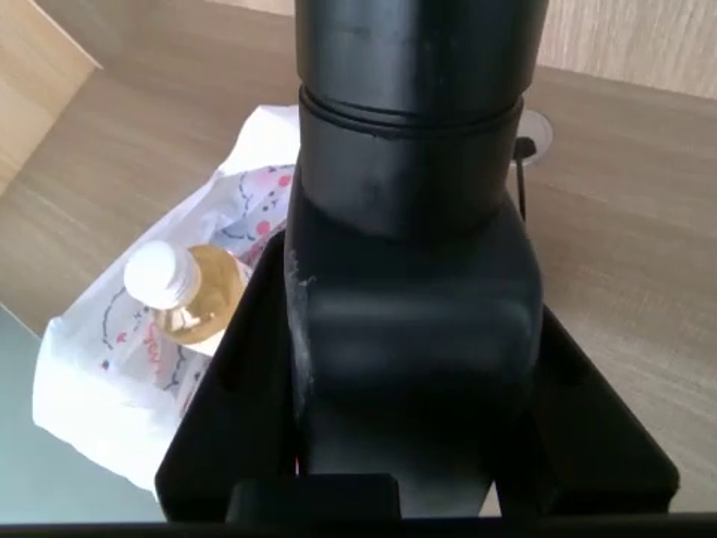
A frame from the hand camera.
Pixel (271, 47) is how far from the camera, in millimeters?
Maybe 581 millimeters.
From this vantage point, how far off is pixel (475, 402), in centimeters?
Looks like 7.5 centimeters.
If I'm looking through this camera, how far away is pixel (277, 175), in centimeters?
Its depth is about 45.1 centimeters.
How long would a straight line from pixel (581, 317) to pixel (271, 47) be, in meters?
Estimated: 0.459 meters.
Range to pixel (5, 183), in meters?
Approximately 0.626 meters.
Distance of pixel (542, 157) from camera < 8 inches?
No.
